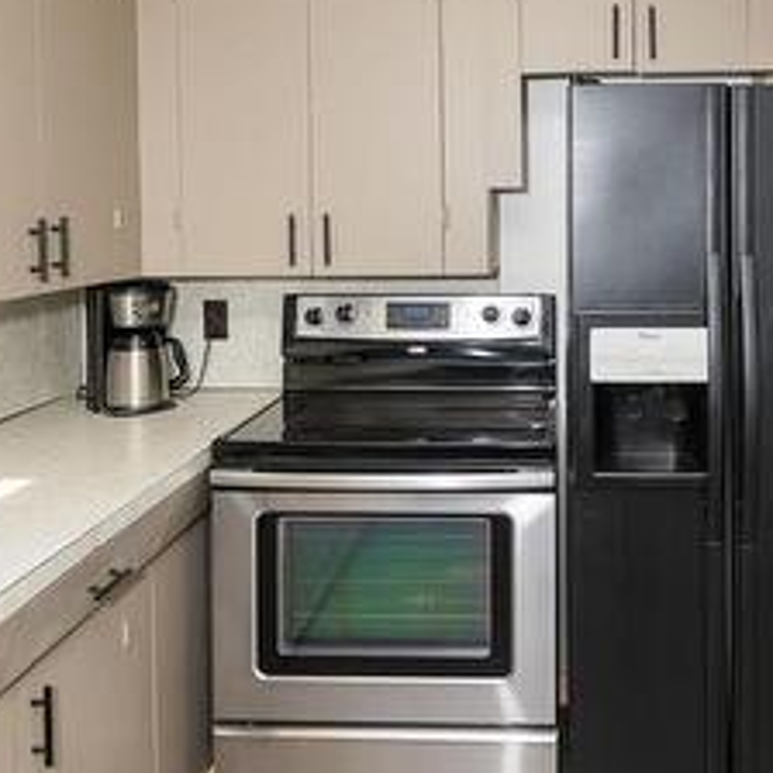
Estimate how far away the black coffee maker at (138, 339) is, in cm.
328.3
